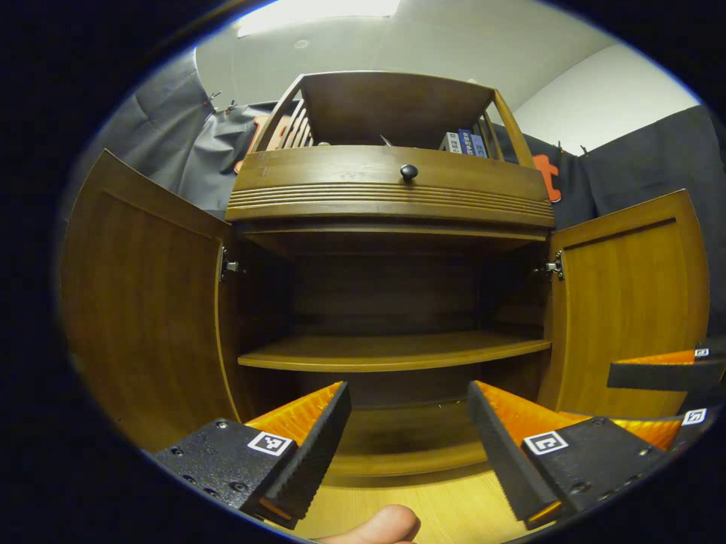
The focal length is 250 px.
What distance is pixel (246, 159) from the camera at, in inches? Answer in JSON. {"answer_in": 13.0}
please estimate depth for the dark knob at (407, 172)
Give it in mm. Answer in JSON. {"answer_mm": 302}
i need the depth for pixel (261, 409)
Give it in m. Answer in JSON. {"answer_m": 0.327}
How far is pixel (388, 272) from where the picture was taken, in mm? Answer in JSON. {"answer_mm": 613}
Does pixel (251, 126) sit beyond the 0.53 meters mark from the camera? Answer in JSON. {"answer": true}
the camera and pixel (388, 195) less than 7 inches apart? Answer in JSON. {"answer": false}
